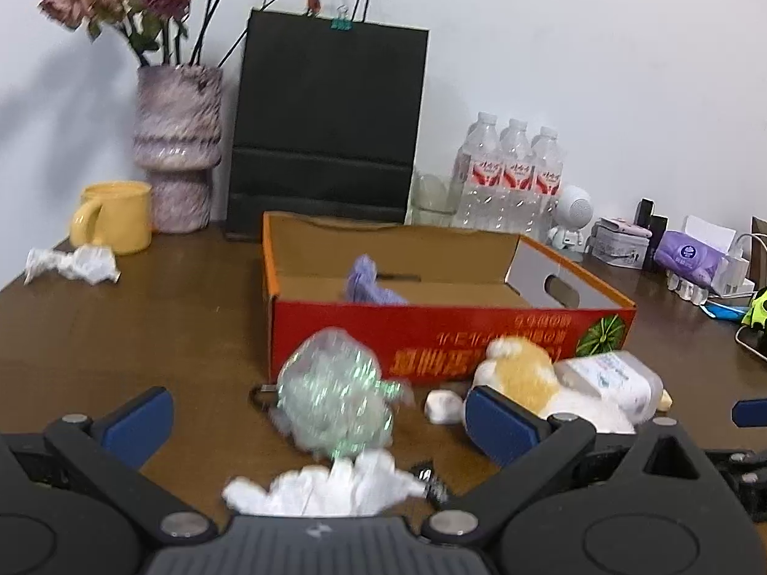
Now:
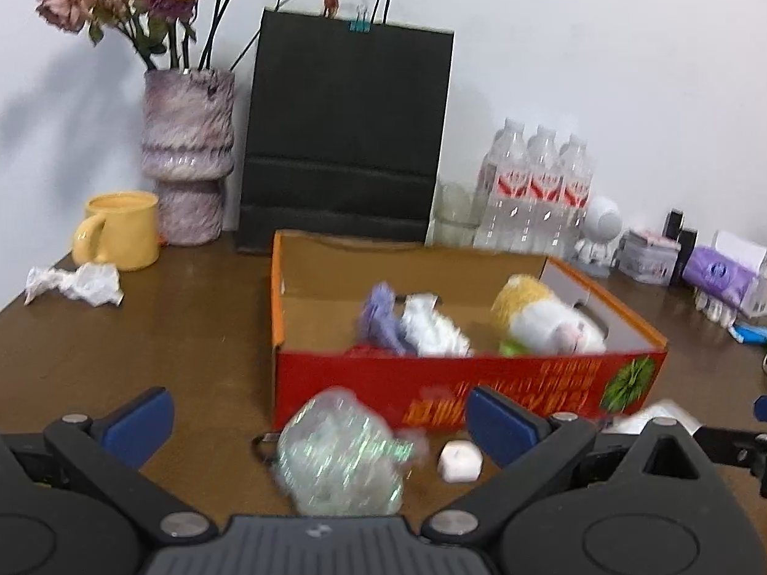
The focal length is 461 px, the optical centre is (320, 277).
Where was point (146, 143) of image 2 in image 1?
[138, 135]
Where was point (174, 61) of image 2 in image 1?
[166, 57]
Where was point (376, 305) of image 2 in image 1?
[360, 273]
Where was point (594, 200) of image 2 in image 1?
[565, 189]
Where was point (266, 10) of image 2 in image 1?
[253, 10]
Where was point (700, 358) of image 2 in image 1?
[673, 330]
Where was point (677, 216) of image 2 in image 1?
[648, 204]
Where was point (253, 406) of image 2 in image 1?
[248, 364]
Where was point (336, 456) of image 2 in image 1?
[332, 385]
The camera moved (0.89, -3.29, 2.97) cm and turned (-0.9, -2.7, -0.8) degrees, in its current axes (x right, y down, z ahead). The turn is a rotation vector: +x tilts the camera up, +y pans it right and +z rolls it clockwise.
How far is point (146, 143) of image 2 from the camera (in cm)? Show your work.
Same point in image 1: (138, 135)
Lens distortion: too large to triangulate
Depth ≈ 55.9 cm
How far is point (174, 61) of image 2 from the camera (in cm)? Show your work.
Same point in image 1: (166, 57)
Lens distortion: too large to triangulate
Depth ≈ 51.0 cm
